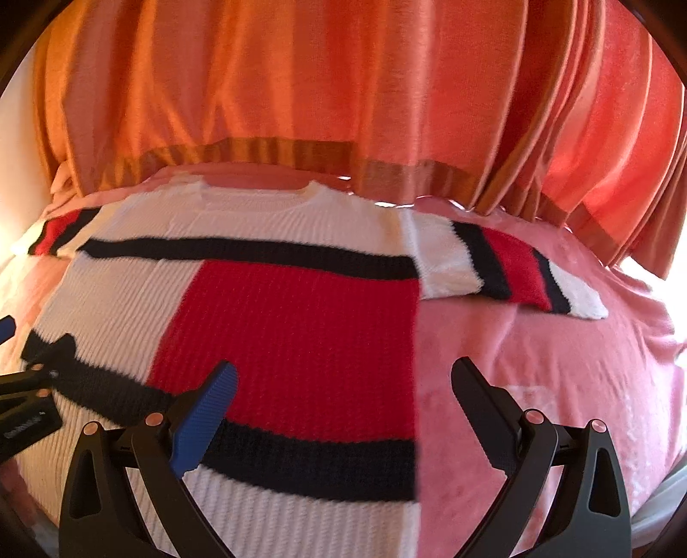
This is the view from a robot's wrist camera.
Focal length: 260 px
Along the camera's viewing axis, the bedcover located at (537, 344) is 24.9 centimeters out.
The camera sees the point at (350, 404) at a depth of 18.1 centimeters.
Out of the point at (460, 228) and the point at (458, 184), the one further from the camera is the point at (458, 184).
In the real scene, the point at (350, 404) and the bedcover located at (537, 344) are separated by 23.3 centimeters, point to point.
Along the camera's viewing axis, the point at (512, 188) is 40.8 centimeters out.
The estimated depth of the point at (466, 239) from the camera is 33.9 centimeters.
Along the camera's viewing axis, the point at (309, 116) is 36.7 centimeters out.
